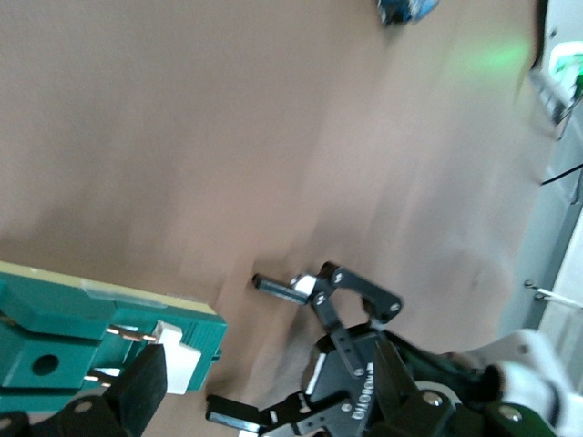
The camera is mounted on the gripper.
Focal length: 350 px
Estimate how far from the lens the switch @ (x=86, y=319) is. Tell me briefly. The depth is 13.9 cm.
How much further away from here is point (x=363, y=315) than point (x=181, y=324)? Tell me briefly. Approximately 15.6 cm.
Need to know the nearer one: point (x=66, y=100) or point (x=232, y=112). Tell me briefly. That would be point (x=66, y=100).
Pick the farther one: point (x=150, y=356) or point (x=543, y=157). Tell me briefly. Probably point (x=543, y=157).
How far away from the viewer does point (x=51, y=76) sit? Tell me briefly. Maybe 15.2 cm.
